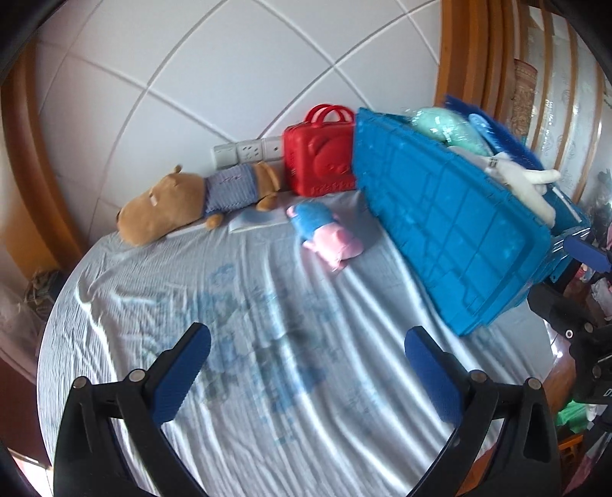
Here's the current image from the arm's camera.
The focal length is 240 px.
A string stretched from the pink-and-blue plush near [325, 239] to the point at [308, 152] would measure 28.6 centimetres.
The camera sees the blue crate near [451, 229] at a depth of 31.2 centimetres.
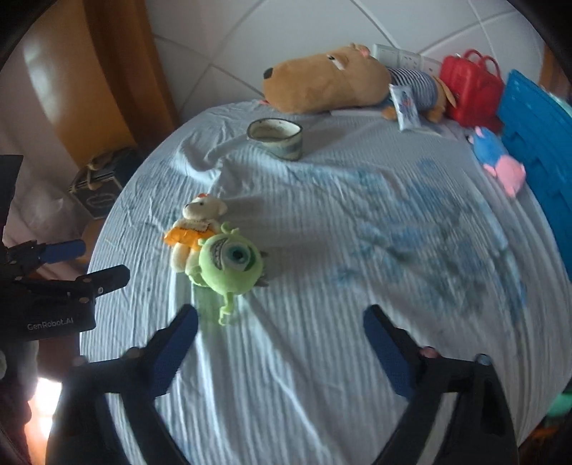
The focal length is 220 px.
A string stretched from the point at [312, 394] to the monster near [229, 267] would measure 15.4 centimetres.
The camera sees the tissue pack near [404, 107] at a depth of 37.4 centimetres.
